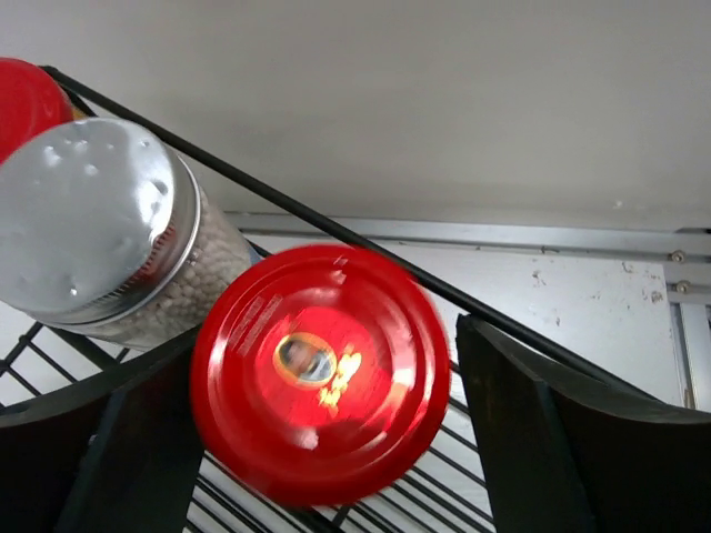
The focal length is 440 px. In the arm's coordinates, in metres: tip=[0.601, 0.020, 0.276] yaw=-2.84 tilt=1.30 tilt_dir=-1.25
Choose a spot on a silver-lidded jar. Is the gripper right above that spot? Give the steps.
Silver-lidded jar: pixel (119, 252)
Where the gripper would land: (342, 326)
Gap right in the image ~ -0.050 m
Gap up in the image ~ 0.004 m
Image right, in the arm's axes = (cos(yaw), sin(yaw)) = (cos(-2.84), sin(-2.84)) = (-0.955, -0.297)
Image up, in the arm's axes = (-sin(yaw), cos(yaw)) = (0.297, -0.955)
Move = gap right * image right + gap up * image up = -0.050 * (-0.955, -0.297) + 0.004 * (0.297, -0.955) = (0.049, 0.011) m
Target = tip + move = (0.601, 0.020) + (0.049, 0.011) = (0.650, 0.031) m
Length of the move = sqrt(0.049**2 + 0.011**2) = 0.050 m
Lined up (within 0.02 m)? 0.050 >= 0.02, so no
